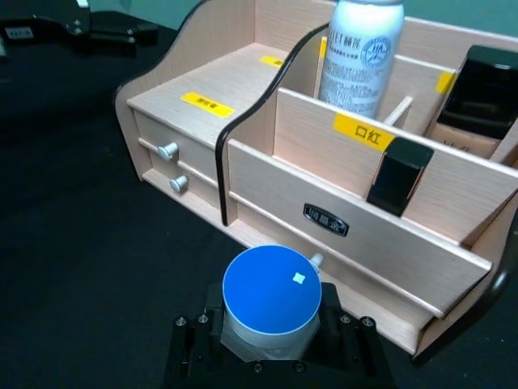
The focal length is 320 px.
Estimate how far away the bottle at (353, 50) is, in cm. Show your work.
Actual size ≈ 4.2 cm
Edges: (327, 43), (393, 61)
Size in the image = √((393 - 327)² + (61 - 43)²) = 68 px
Depth = focal length · actual size / size in the image = 320 · 4.2 / 68 = 19.8 cm
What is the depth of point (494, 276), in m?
0.135
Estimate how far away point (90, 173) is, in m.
0.320
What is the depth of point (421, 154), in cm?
14.9
